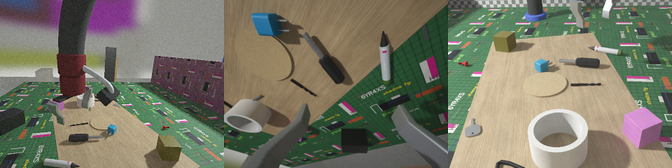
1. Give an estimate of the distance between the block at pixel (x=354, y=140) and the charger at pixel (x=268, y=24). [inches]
13.7
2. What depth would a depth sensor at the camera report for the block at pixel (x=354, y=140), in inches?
12.3
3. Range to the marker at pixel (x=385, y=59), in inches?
6.7
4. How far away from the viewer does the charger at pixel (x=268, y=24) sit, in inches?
5.4
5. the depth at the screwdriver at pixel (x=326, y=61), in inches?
6.7
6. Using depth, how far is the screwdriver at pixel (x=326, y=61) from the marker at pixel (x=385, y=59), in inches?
4.0
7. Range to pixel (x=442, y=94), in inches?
9.1
